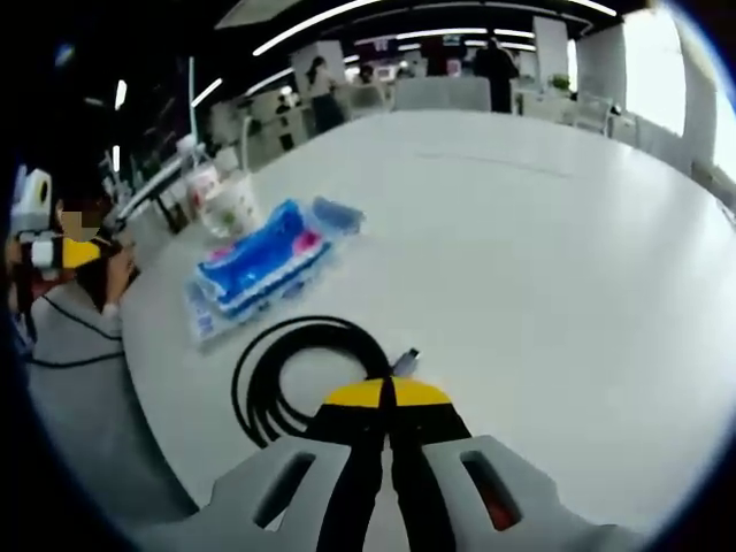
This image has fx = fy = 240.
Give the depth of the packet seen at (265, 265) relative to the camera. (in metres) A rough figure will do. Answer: 0.23 m.
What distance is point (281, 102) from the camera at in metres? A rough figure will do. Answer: 3.20 m.
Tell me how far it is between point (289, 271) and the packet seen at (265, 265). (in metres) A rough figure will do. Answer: 0.03 m.
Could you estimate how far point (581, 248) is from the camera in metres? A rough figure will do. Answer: 0.18 m.
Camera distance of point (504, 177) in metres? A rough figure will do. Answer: 0.31 m.
